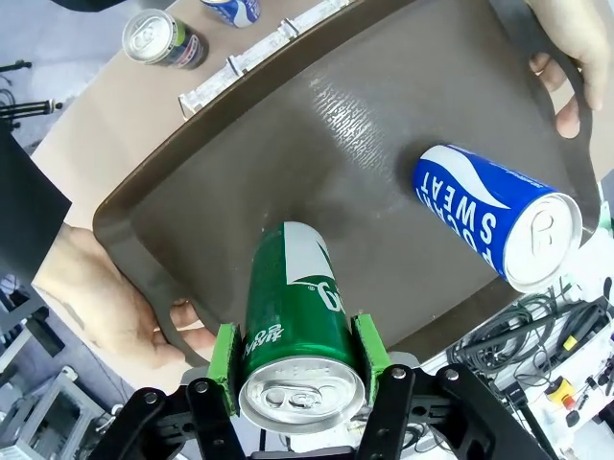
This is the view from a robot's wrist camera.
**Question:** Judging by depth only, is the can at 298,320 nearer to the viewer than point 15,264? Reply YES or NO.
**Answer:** YES

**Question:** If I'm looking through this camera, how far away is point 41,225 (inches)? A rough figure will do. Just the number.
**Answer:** 8

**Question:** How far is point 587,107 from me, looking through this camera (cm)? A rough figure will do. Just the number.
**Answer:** 19

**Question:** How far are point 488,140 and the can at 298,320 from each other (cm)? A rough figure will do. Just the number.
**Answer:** 20

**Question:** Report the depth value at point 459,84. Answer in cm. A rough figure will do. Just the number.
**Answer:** 21

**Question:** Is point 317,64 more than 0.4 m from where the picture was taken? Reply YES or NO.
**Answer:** NO

